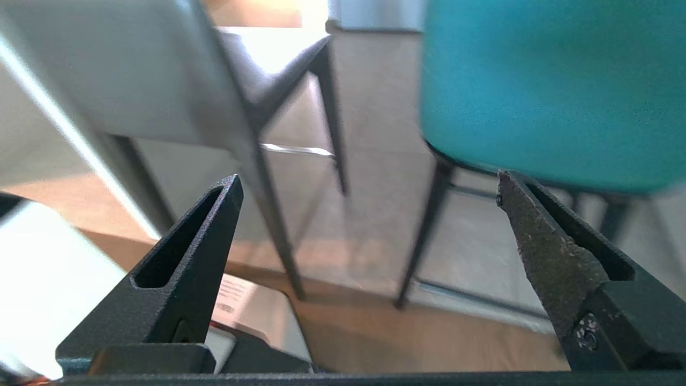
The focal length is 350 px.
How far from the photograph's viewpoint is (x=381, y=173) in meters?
1.246

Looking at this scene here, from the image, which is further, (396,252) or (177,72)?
(396,252)

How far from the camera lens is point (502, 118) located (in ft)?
1.283

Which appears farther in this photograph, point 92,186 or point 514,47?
point 92,186

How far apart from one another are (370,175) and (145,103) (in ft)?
2.667

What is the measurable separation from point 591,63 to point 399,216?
82.8 cm

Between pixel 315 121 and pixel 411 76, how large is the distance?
53.5 cm

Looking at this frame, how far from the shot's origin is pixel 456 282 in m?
0.935

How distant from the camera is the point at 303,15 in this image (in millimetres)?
2353

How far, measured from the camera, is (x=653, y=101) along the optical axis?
312mm

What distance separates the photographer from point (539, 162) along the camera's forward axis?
420 mm

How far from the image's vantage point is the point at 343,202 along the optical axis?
117.4cm

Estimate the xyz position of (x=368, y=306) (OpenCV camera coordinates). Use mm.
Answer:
(64, 302, 916)

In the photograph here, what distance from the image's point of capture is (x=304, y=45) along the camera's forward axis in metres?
0.753

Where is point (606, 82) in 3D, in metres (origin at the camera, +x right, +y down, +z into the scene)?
(0.243, -0.104, 0.312)

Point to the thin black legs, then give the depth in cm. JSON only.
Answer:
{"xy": [424, 236], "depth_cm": 67.7}

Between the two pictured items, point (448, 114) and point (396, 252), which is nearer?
point (448, 114)

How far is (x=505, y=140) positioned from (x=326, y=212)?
2.604 feet
